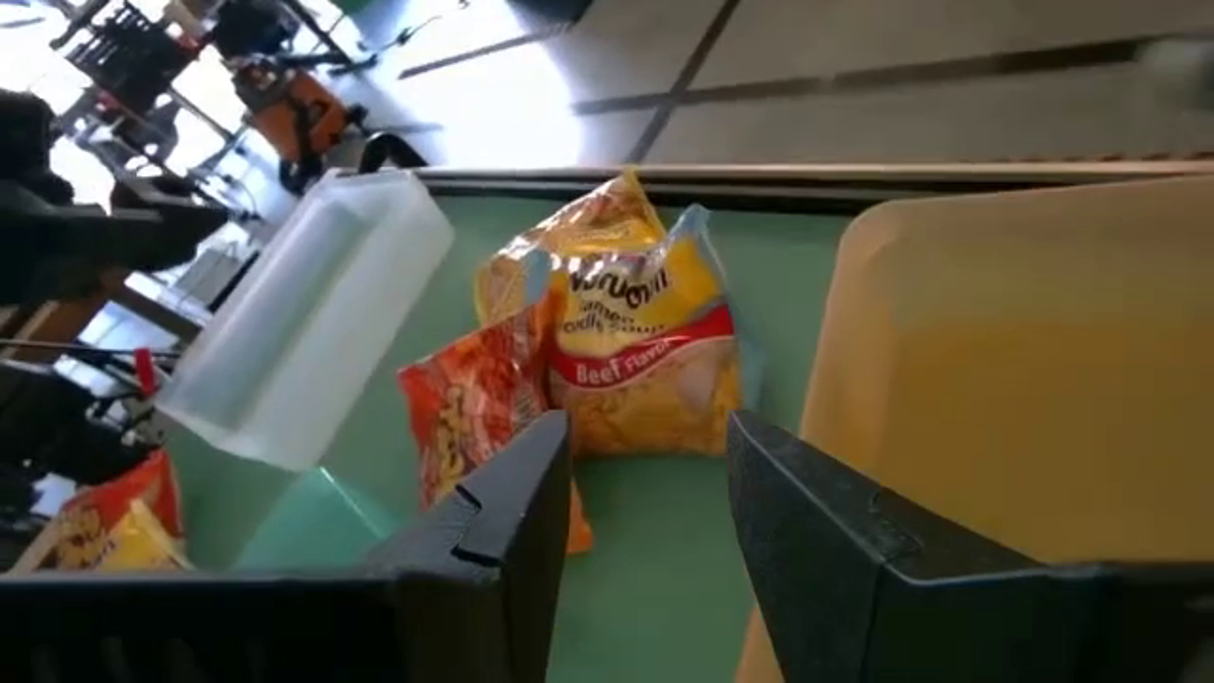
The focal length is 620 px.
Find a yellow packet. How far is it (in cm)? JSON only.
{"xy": [609, 221], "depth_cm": 38.7}
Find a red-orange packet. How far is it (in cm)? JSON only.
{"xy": [475, 387], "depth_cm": 33.0}
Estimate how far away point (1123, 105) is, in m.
1.234
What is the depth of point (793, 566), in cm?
7.7
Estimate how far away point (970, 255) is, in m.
0.242
